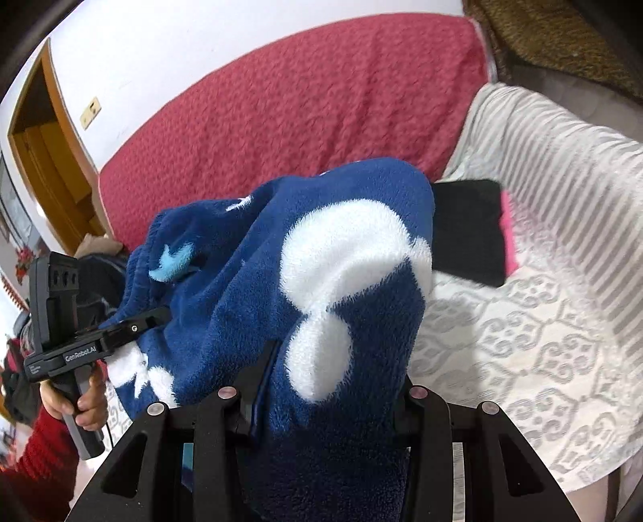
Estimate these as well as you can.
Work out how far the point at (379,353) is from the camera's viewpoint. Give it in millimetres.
~79 millimetres.
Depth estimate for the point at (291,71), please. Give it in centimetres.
~40.4 centimetres.
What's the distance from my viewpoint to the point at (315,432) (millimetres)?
~70 millimetres.
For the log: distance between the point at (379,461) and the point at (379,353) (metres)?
~0.039 metres.
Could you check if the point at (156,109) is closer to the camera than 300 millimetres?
No.
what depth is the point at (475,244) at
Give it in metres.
~0.334 metres.
